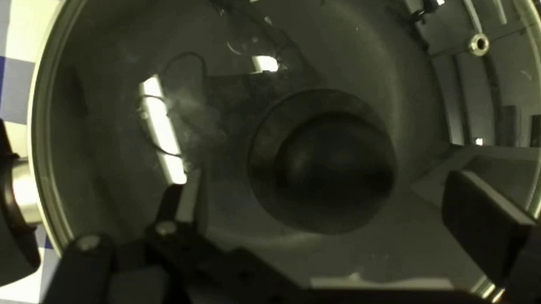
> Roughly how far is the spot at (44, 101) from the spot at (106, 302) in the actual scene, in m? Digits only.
0.133
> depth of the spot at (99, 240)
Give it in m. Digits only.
0.105
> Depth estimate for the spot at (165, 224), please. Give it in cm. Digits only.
11.5
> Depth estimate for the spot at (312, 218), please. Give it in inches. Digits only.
6.5
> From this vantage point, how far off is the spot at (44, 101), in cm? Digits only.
19.0
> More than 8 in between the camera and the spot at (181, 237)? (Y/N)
N
